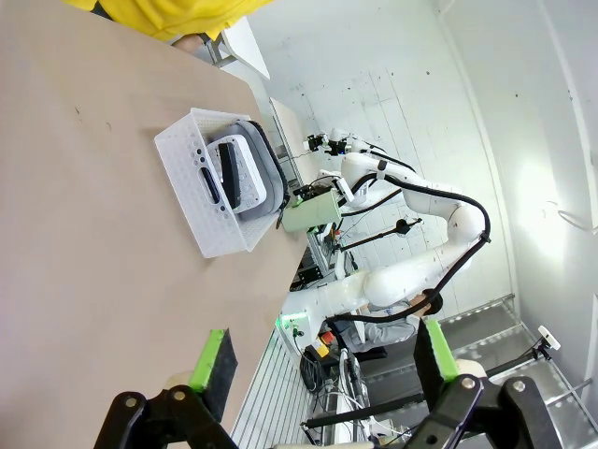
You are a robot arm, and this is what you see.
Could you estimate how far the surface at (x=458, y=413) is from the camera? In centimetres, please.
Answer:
7.3
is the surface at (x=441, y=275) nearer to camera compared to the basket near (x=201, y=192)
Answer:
No.
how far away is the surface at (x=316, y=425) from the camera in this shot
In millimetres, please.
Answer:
701
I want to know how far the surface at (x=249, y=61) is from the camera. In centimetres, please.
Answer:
132.4
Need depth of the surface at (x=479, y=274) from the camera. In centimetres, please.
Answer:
366.8
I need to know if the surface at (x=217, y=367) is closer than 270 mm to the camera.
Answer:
Yes.
